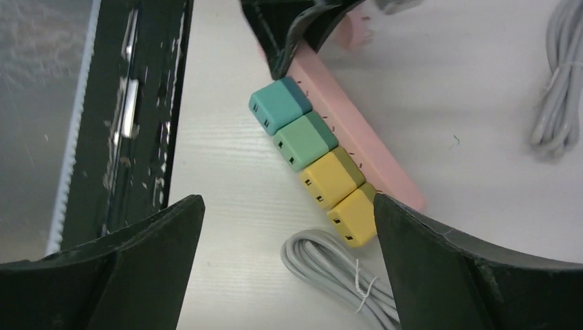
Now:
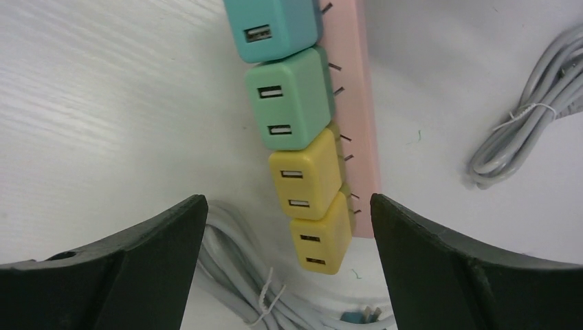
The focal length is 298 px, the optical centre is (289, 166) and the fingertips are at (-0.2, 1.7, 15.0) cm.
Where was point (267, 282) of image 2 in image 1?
[357, 270]
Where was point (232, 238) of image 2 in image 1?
[324, 245]
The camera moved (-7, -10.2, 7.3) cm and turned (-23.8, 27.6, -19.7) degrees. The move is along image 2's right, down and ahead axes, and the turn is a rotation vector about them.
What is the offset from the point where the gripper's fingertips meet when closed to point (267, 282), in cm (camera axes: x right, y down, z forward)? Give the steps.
In image 1: (357, 270)
Lens distortion: small
With the camera's turn undone = (357, 270) rotated by (23.8, -27.6, 19.7) degrees = (195, 134)
Disparity in y = 134 − 282 = -148 px
Pixels from centre = 134 − 166 = -32 px
Depth = (focal length × move down − pixels from centre × move ahead) / disparity = (298 × (-10.2) − (-32) × 7.3) / (-148) = (-3039.6 − (-233.6)) / (-148) = -2806 / (-148) = 19.0 cm
Right of the camera = (x − centre x) × depth / focal length = (267 − 289) × 19.0 / 298 = -1.4 cm
Down from the camera = (y − centre y) × depth / focal length = (282 − 166) × 19.0 / 298 = 7.4 cm
Offset = (right, down, depth) − fingertips = (-1.4, 7.4, 19.0) − (-0.2, 1.7, 15.0) = (-1.2, 5.7, 4.0) cm
Between the fingers? no
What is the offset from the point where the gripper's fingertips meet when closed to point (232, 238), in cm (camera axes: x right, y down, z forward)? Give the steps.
In image 1: (324, 245)
Lens distortion: small
With the camera's turn undone = (324, 245) rotated by (23.8, -27.6, 19.7) degrees = (168, 101)
Disparity in y = 101 − 238 = -137 px
Pixels from centre = 101 − 166 = -65 px
Depth = (focal length × move down − pixels from centre × move ahead) / disparity = (298 × (-10.2) − (-65) × 7.3) / (-137) = (-3039.6 − (-474.5)) / (-137) = -2565.1 / (-137) = 18.7 cm
Right of the camera = (x − centre x) × depth / focal length = (232 − 289) × 18.7 / 298 = -3.6 cm
Down from the camera = (y − centre y) × depth / focal length = (238 − 166) × 18.7 / 298 = 4.5 cm
Offset = (right, down, depth) − fingertips = (-3.6, 4.5, 18.7) − (-0.2, 1.7, 15.0) = (-3.4, 2.8, 3.7) cm
Between the fingers? no
